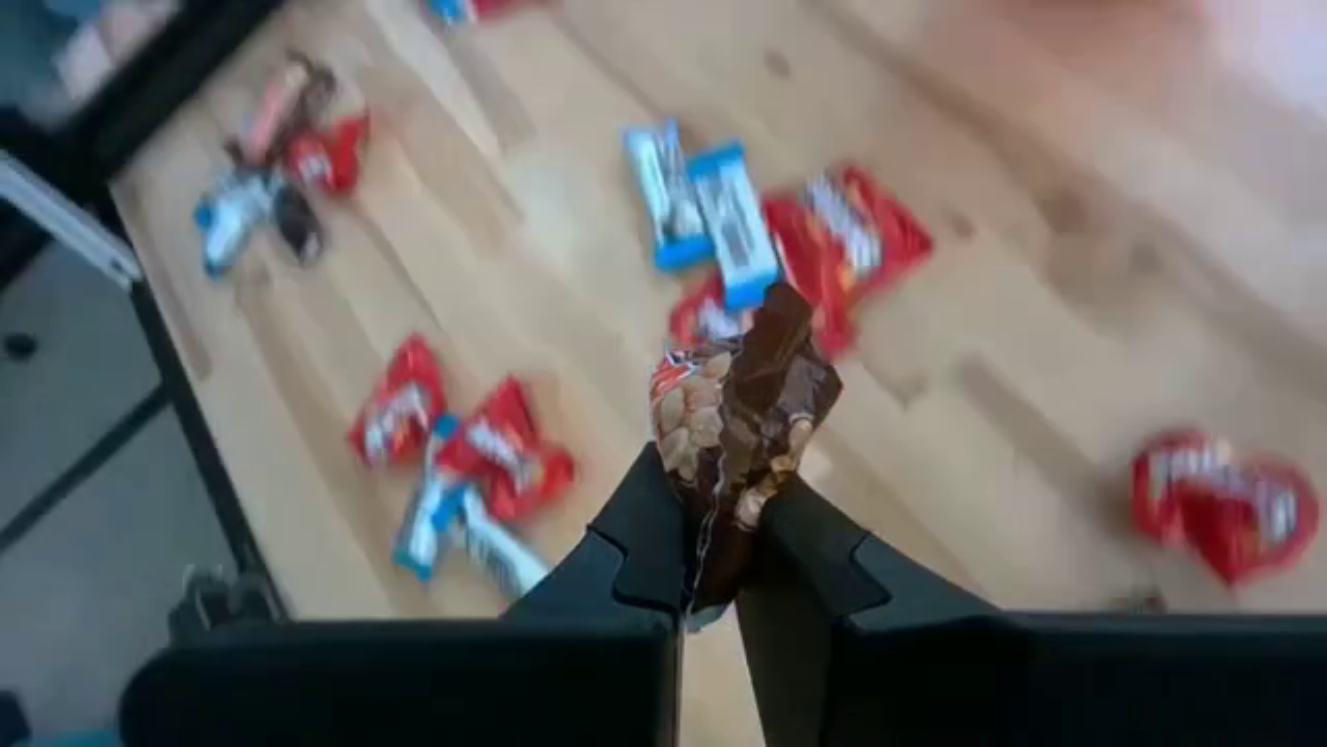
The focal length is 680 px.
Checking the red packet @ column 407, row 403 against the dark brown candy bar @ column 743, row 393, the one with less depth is the dark brown candy bar.
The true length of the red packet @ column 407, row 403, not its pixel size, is 7.5 cm.
